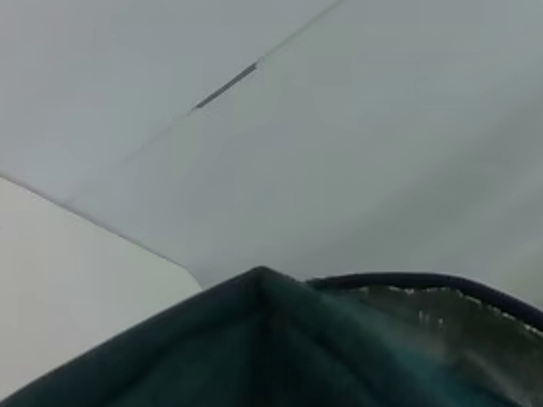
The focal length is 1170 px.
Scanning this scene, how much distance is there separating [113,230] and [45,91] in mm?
189

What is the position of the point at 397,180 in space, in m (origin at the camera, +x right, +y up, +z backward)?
(0.105, 0.020, -0.981)

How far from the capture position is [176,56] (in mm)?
652

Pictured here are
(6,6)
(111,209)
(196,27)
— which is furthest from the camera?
(111,209)

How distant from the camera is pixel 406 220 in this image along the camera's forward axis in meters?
1.08

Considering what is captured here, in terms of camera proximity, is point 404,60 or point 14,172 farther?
point 404,60

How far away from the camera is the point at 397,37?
76.5cm

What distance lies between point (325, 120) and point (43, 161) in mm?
219

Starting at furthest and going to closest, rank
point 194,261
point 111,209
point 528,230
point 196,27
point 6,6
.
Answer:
point 528,230
point 194,261
point 111,209
point 196,27
point 6,6

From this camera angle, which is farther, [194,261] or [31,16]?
[194,261]

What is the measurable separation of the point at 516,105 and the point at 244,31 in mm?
383

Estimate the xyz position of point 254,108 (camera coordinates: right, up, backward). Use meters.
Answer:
(-0.011, 0.060, -0.745)

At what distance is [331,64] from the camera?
74.9 cm

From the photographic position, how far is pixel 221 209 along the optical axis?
84.8 cm

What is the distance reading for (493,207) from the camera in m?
1.19

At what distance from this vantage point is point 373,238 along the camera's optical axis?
1.07m

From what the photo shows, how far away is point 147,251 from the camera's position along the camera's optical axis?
33.21 inches

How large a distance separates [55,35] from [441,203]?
1.908 ft

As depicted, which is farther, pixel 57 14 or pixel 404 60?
pixel 404 60

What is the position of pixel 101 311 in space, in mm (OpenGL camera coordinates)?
(-97, -62, -678)

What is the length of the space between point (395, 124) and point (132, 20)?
0.33 m

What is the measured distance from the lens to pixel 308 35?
2.311 feet

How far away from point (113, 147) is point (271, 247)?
288mm
